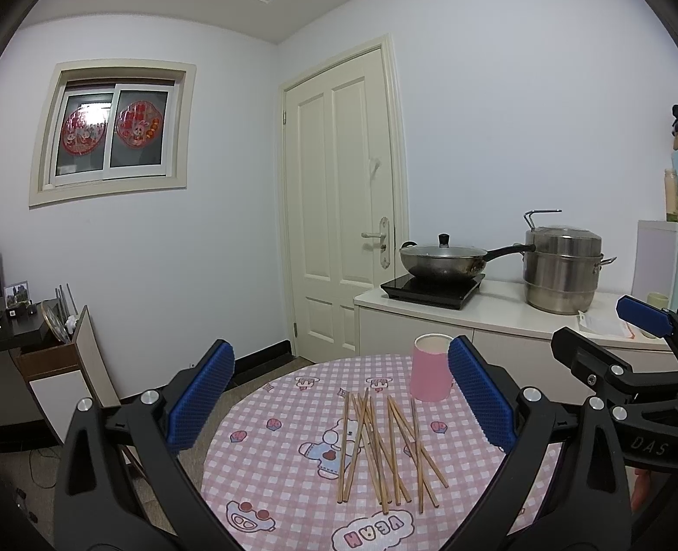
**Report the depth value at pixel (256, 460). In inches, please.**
About 12.1 inches.

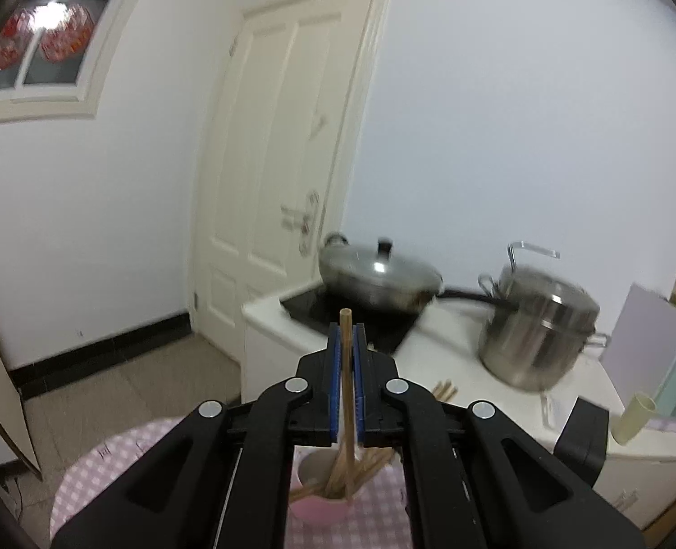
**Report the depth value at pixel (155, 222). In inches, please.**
About 49.4 inches.

